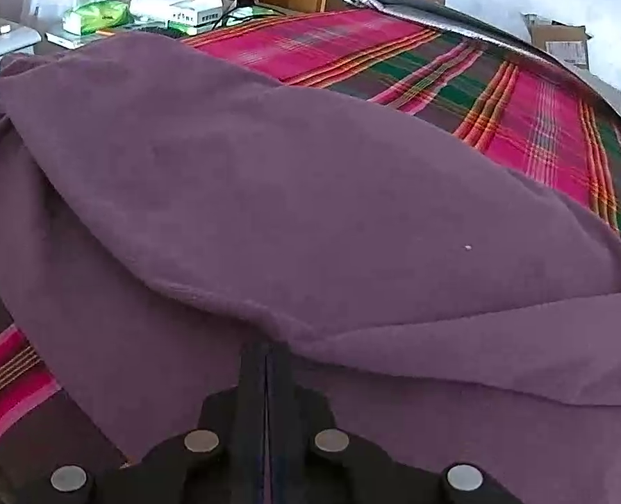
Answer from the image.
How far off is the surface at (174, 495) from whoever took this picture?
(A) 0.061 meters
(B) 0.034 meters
A
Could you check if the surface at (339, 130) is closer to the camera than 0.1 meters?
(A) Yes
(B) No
B
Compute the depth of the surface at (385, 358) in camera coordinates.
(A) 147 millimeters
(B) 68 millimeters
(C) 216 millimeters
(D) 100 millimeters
A
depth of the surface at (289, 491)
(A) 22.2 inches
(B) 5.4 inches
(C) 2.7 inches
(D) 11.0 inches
C
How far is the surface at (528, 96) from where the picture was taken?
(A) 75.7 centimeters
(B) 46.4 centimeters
B
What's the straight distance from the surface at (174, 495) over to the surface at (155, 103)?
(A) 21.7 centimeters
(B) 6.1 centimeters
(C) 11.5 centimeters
A
